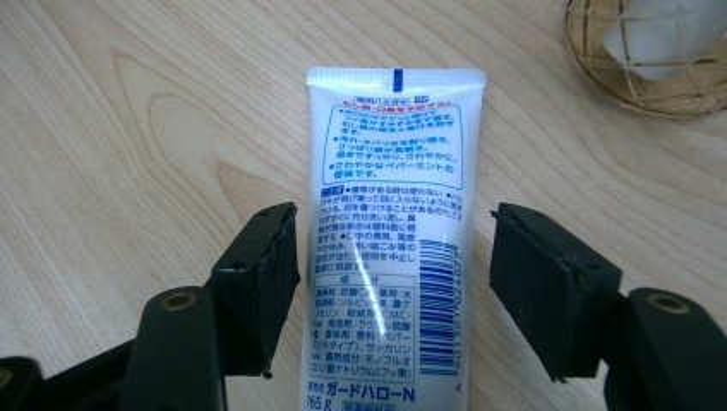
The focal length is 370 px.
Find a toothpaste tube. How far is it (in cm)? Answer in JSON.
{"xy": [390, 249], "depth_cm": 9.4}
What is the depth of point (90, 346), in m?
0.12
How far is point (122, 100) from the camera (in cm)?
14.6
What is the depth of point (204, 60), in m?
0.15
